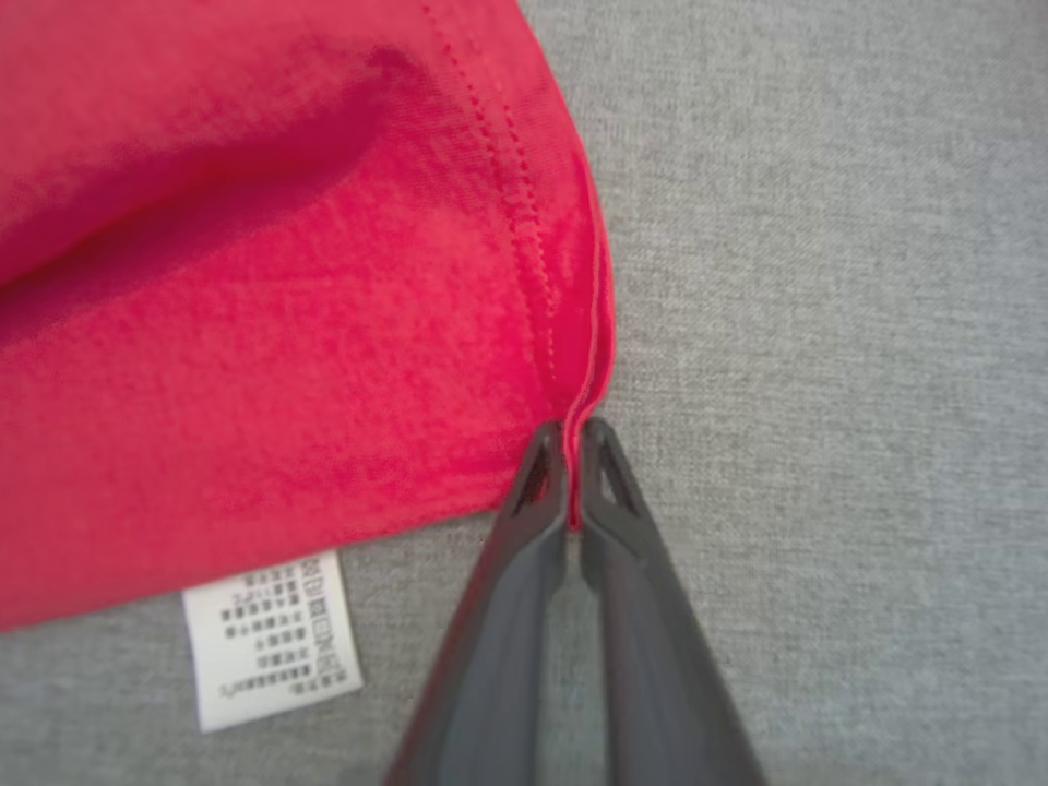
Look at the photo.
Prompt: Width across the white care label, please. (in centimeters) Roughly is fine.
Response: 3

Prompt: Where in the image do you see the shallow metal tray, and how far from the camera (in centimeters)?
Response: Shallow metal tray not visible

